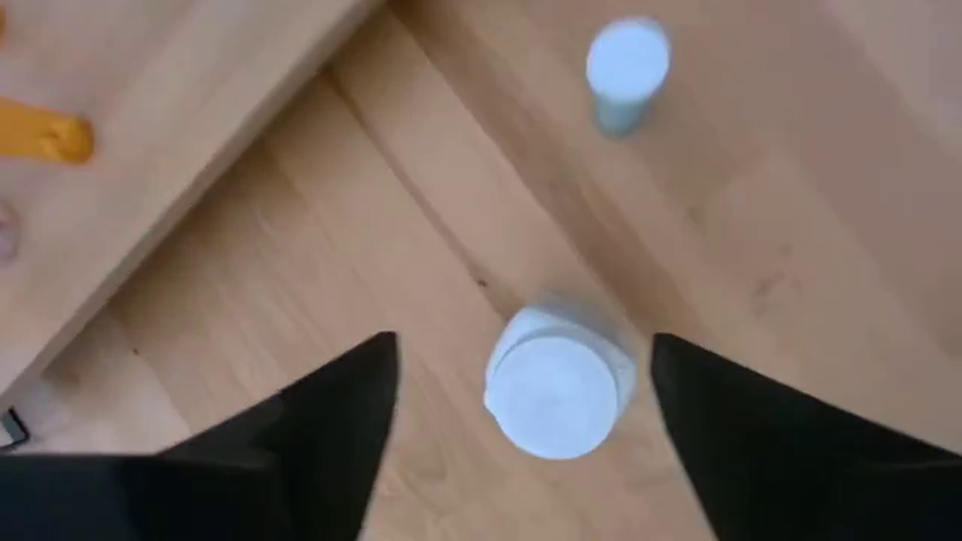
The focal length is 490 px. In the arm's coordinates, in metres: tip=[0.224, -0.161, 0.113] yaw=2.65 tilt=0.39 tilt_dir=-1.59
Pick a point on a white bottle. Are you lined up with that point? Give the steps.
White bottle: at (555, 394)
Going straight down, the gripper lands at: (543, 334)
Error right in the image ≈ 0.004 m
Error up in the image ≈ -0.018 m
Image right, in the arm's axes = (cos(yaw), sin(yaw)) = (cos(2.65), sin(2.65)) = (-0.882, 0.472)
Image up, in the arm's axes = (-sin(yaw), cos(yaw)) = (-0.472, -0.882)
Move = error right · image right + error up · image up = 0.004 · (-0.882, 0.472) + (-0.018) · (-0.472, -0.882) = (0.005, 0.018) m
Target = tip + move = (0.224, -0.161) + (0.005, 0.018) = (0.229, -0.143) m
Distance to move = √(0.005² + 0.018²) = 0.019 m
Lined up (within 0.02 m)? 0.019 < 0.02, so yes
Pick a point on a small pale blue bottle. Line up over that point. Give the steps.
Small pale blue bottle: at (627, 68)
Going straight down, the gripper lands at: (543, 334)
Error right in the image ≈ 0.027 m
Error up in the image ≈ 0.087 m
Image right, in the arm's axes = (cos(yaw), sin(yaw)) = (cos(2.65), sin(2.65)) = (-0.882, 0.472)
Image up, in the arm's axes = (-sin(yaw), cos(yaw)) = (-0.472, -0.882)
Move = error right · image right + error up · image up = 0.027 · (-0.882, 0.472) + 0.087 · (-0.472, -0.882) = (-0.065, -0.064) m
Target = tip + move = (0.224, -0.161) + (-0.065, -0.064) = (0.159, -0.225) m
Distance to move = √((-0.065)² + (-0.064)²) = 0.091 m
Already lined up (within 0.02 m)? 0.091 ≥ 0.02, so no
